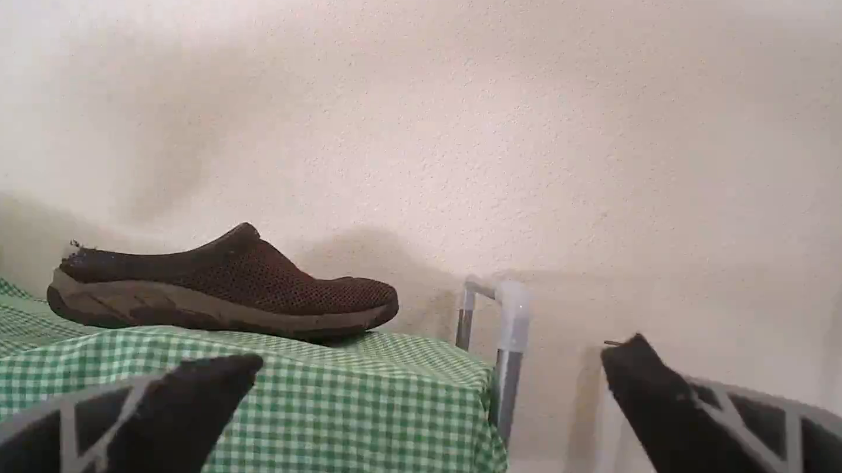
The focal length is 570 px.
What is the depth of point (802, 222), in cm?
60.2
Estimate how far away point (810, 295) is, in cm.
59.2
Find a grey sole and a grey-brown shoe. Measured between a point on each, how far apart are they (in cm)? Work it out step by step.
Grey sole: at (98, 303), depth ≈ 36.2 cm
Grey-brown shoe: at (234, 283), depth ≈ 40.0 cm
Offset in the image plane ≈ 8.1 cm
Depth offset = 40.0 - 36.2 = 3.8 cm
Distance = √(offset in the image plane² + depth offset²) = √(8.1² + 3.8²) = 8.9 cm
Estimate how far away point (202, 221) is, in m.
0.599
